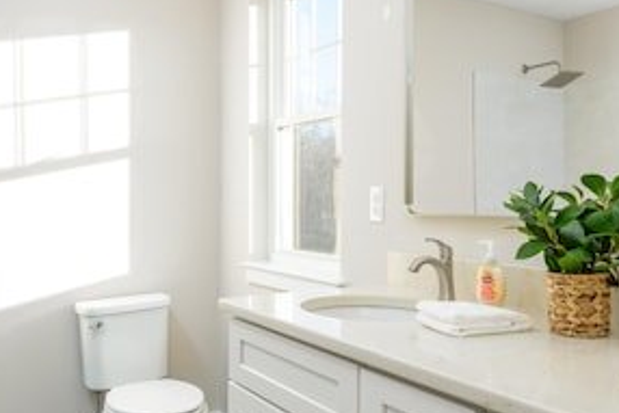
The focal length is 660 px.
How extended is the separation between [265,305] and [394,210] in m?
0.58

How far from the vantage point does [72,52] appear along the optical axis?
296 centimetres

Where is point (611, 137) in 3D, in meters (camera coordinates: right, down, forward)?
(0.68, -0.16, 1.43)

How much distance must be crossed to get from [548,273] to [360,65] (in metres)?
1.12

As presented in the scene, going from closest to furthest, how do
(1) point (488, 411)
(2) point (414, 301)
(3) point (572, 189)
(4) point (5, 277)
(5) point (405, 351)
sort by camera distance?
(1) point (488, 411) < (5) point (405, 351) < (3) point (572, 189) < (2) point (414, 301) < (4) point (5, 277)

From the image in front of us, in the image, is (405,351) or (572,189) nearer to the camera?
(405,351)

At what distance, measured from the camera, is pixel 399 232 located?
2090 mm

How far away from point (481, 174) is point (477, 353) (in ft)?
2.31

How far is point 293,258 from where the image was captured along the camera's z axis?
291cm

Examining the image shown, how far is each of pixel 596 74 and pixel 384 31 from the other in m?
0.81

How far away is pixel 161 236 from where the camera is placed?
318 centimetres

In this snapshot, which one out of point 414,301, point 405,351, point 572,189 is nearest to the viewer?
point 405,351

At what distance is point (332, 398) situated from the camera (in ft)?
4.55

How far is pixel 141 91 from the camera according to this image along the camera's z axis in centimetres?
312

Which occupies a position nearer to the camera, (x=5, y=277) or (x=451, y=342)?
(x=451, y=342)

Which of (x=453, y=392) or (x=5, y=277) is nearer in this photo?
(x=453, y=392)

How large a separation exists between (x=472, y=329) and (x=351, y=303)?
0.59 m

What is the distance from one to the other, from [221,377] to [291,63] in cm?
156

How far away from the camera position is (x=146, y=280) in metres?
3.14

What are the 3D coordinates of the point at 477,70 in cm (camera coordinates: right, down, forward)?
(47, -38, 179)

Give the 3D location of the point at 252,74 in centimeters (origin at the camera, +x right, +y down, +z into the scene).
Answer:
(-26, -61, 303)

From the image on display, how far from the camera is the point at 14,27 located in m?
2.85

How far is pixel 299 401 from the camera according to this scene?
1.50 metres
